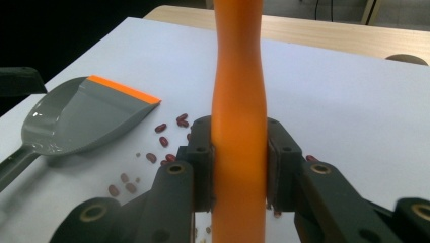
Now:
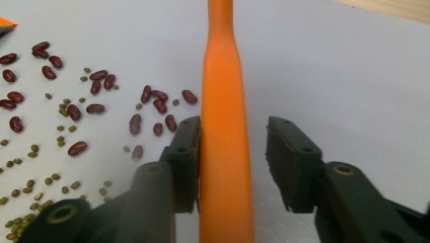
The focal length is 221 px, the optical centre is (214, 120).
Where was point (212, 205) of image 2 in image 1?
moved
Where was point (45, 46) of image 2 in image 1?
[185, 117]
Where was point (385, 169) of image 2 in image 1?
out of view
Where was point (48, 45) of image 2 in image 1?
[186, 116]
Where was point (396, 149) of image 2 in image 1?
out of view
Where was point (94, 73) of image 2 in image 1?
hidden
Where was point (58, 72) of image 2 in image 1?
hidden
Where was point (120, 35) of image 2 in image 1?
hidden
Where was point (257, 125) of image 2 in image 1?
[384, 189]
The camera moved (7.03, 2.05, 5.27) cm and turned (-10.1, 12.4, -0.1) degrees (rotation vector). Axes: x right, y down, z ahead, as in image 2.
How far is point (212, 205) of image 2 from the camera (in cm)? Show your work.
In image 1: it moved, so can't triangulate
Depth by eye ≈ 7.6 cm
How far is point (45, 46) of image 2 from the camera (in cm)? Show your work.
In image 1: (185, 117)
Lens distortion: small
Corrected for the turn = (185, 117) rotated by (10.1, -12.4, 0.1) degrees = (133, 76)
Shift in x = 133 - 45 = 88 px
Pixels from centre = 133 - 214 = -81 px
Depth = (focal length × move right - pixels from centre × move ahead) / shift = (221 × 7.03 - (-81) × 5.27) / 88 = (1553.63 - (-426.87)) / 88 = 1980.5 / 88 = 22.5 cm
